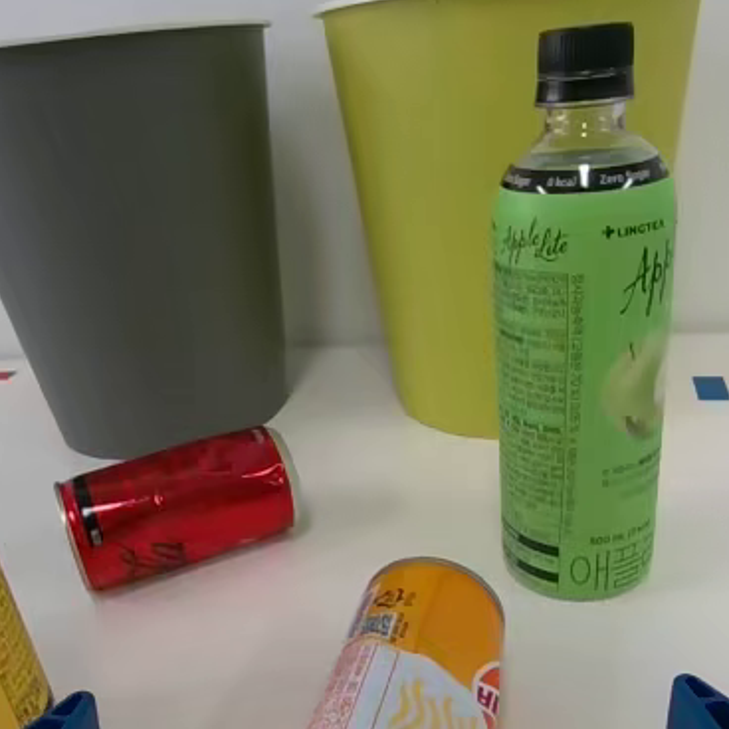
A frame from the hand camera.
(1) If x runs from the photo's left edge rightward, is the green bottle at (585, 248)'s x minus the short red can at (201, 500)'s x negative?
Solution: no
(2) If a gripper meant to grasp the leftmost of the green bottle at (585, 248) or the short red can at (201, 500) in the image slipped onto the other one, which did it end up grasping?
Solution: the green bottle
